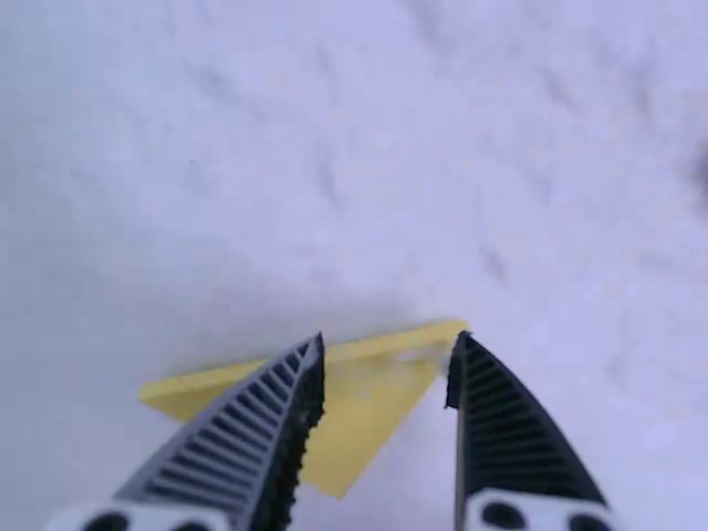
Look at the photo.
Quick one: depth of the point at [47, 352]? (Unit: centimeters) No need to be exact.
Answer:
16 centimeters.
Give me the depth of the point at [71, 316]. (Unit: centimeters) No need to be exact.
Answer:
15 centimeters.
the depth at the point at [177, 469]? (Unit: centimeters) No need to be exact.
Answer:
8 centimeters.
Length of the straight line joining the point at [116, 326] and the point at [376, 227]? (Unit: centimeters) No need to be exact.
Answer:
8 centimeters.
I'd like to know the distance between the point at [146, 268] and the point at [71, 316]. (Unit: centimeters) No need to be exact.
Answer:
3 centimeters.
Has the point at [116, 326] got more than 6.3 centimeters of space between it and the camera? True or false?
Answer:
True.
